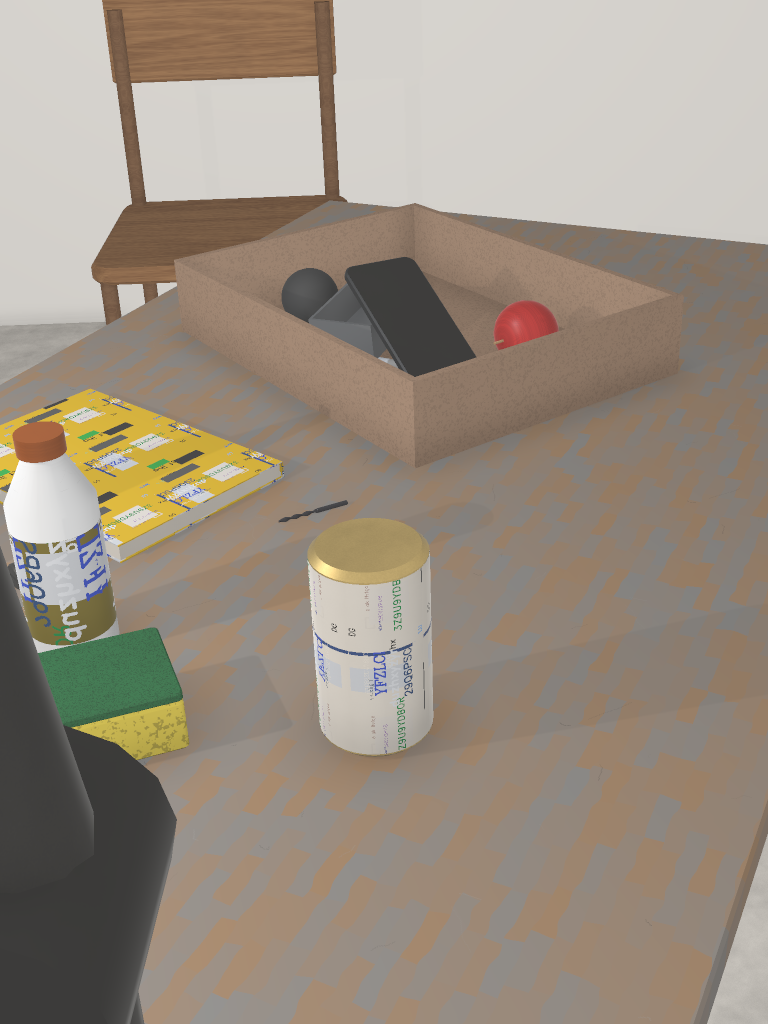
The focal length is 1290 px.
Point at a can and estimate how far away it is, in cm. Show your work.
Location: (372, 635)
Edges: (367, 518), (374, 756)
Span in pixels = √((374 − 367)² + (756 − 518)²) = 238 px
True span ≈ 13.3 cm
Distance = focal length × true span ÷ span in pixels = 1290 × 13.3 ÷ 238 = 72.1 cm
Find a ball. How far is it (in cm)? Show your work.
Location: (307, 292)
Edges: (289, 277), (321, 306)
Span in pixels = √((321 − 289)² + (306 − 277)²) = 43 px
True span ≈ 4.4 cm
Distance = focal length × true span ÷ span in pixels = 1290 × 4.4 ÷ 43 = 132.0 cm
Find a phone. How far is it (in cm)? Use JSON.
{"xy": [408, 315], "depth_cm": 117.3}
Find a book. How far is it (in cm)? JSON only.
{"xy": [145, 468], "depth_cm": 102.4}
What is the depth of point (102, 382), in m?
1.216
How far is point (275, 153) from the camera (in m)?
3.092
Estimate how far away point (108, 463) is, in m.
1.034
